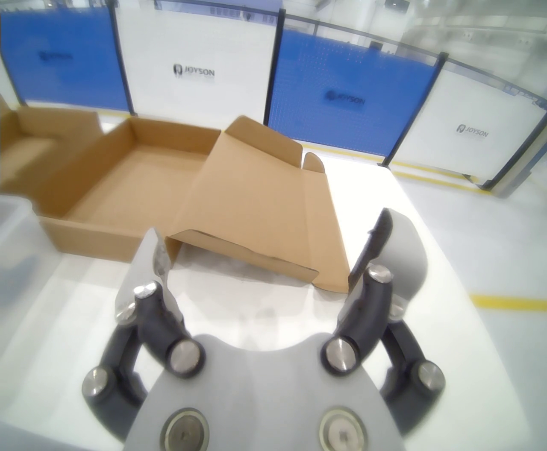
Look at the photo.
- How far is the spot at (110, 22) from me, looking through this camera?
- 1.68 m
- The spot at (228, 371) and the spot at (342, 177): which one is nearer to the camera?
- The spot at (228, 371)
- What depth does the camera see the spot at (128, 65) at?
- 1.94 m
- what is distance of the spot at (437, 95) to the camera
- 1.93 m
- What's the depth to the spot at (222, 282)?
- 0.28 m
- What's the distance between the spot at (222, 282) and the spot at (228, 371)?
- 0.24 m
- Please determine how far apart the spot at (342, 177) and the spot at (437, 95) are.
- 2.38 m
